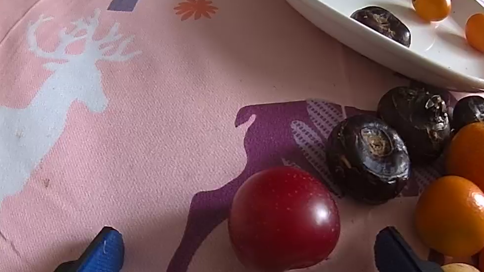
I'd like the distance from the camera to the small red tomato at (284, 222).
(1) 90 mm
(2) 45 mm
1
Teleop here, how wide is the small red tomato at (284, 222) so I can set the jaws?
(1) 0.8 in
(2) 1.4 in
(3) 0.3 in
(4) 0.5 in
2
